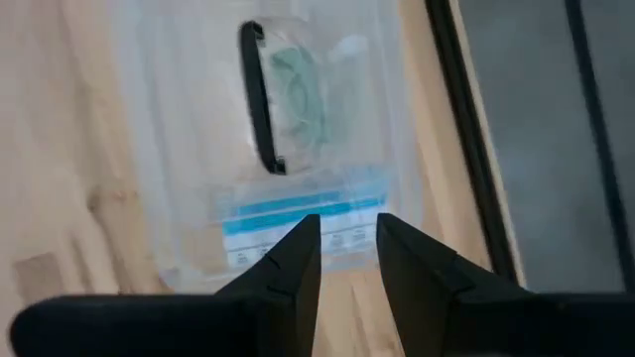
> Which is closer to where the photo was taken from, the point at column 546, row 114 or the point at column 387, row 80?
the point at column 387, row 80
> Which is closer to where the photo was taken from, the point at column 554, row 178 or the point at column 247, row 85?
the point at column 247, row 85
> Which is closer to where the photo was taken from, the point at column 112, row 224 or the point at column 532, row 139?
the point at column 112, row 224
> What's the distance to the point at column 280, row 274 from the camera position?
approx. 66 mm
